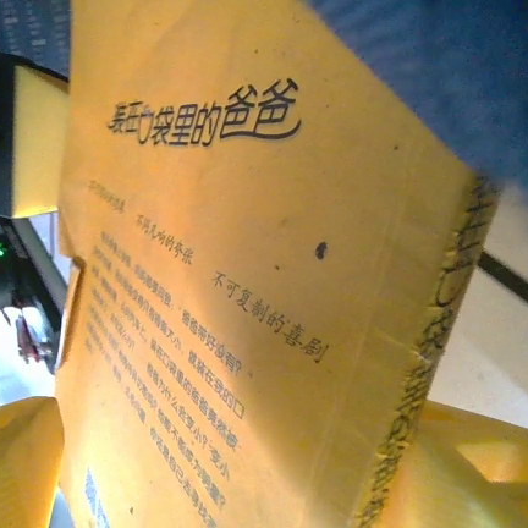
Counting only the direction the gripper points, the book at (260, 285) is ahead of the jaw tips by 1.0 centimetres.
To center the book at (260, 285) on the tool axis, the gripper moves 1.0 centimetres to the right and 2.4 centimetres up.
